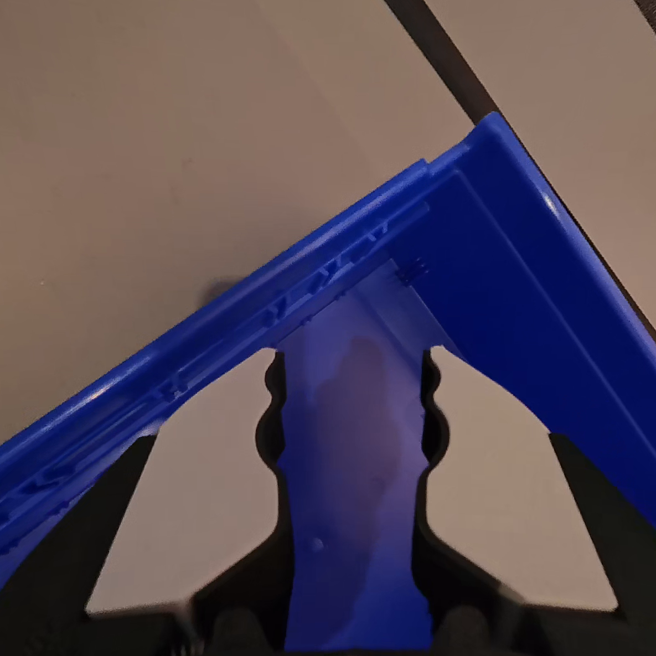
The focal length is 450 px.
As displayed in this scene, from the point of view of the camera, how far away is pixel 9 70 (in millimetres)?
228

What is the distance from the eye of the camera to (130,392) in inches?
5.08

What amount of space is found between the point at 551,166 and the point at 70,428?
11.94 inches

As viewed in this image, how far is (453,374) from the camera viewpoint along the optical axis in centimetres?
11.0

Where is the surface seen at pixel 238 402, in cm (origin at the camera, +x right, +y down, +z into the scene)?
(-2.0, 1.8, 10.4)

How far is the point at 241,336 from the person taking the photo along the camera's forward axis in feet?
0.538

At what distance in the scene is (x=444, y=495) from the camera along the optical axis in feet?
0.246

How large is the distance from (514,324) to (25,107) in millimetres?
246

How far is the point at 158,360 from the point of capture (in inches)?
4.88

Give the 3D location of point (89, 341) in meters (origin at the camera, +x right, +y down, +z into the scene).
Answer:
(-0.109, 0.008, 0.213)

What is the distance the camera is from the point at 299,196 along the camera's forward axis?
25.0 centimetres

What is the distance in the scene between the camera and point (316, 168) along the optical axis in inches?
10.04

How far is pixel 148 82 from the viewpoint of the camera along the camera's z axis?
24.2 centimetres

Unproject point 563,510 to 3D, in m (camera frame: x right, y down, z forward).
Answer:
(0.040, 0.032, 0.071)
